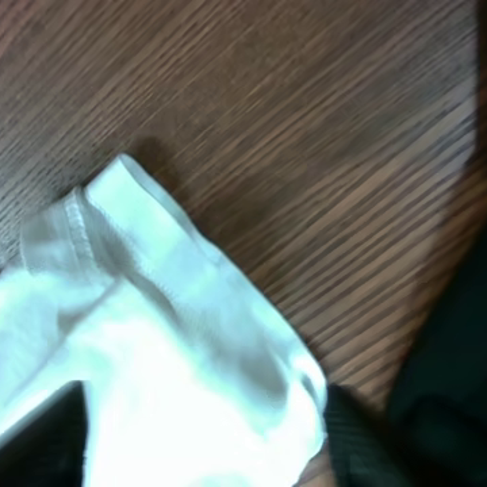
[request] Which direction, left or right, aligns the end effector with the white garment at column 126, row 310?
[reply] Left
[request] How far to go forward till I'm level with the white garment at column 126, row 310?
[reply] 6.2 centimetres
